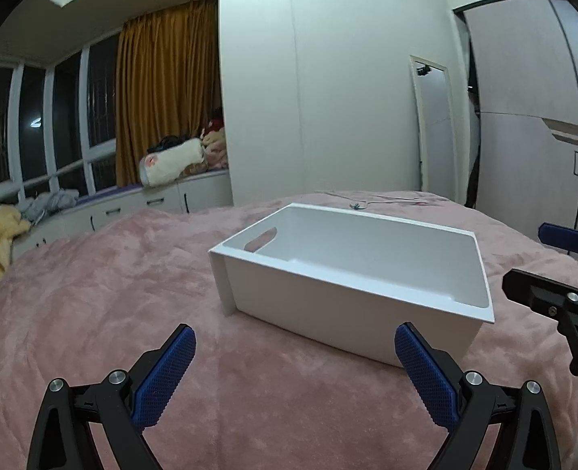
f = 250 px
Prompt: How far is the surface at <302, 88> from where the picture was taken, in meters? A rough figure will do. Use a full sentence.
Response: In this image, the depth of the surface at <302, 88> is roughly 1.16 meters.

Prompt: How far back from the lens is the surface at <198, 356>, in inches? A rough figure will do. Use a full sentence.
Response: The camera sees the surface at <198, 356> at a depth of 9 inches.

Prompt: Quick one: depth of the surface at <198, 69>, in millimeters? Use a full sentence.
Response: The depth of the surface at <198, 69> is 1603 millimeters.

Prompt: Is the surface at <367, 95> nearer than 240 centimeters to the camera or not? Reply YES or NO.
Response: YES

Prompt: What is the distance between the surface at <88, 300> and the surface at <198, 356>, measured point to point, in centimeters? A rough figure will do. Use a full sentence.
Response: A straight line from the surface at <88, 300> to the surface at <198, 356> would be 22 centimeters long.

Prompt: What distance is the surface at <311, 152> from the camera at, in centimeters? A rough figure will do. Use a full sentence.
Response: From the viewpoint of this photo, the surface at <311, 152> is 130 centimeters away.

